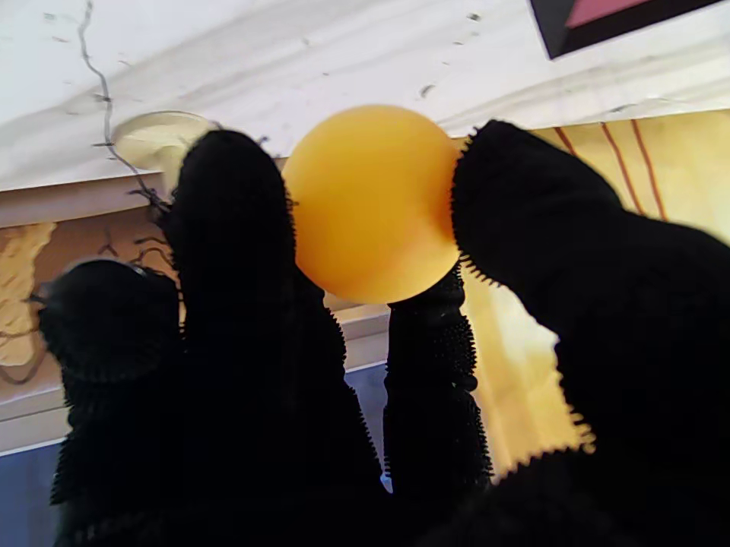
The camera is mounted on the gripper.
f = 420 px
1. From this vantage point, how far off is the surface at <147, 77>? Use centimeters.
27.5 centimeters, roughly.
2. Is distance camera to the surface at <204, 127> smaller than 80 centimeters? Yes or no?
yes
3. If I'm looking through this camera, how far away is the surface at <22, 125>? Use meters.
I'd estimate 0.284 meters.
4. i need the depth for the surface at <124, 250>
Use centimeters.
Its depth is about 50.4 centimeters.
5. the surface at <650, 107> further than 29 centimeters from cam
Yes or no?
yes
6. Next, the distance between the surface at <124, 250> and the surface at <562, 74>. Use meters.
Around 0.542 meters, point to point.
